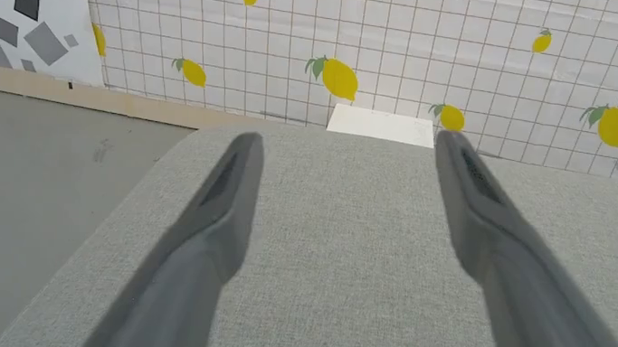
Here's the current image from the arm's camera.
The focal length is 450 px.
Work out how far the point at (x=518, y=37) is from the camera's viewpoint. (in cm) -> About 79.0 cm.
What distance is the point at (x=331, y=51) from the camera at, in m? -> Looks like 0.883 m.
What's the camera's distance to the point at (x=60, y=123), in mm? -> Roughly 1052 mm from the viewpoint.
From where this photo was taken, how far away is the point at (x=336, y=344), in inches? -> Somewhere near 10.3 in.
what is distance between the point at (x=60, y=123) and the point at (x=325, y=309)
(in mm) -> About 993 mm apart.
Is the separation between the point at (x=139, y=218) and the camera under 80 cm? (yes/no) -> Yes
